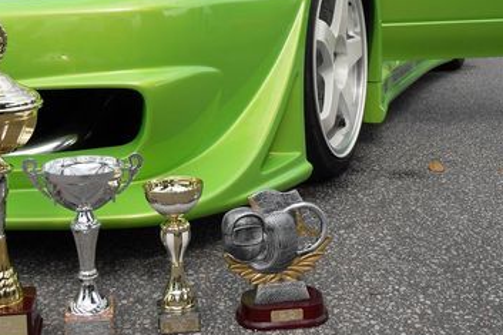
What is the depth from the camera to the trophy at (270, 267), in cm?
110.9
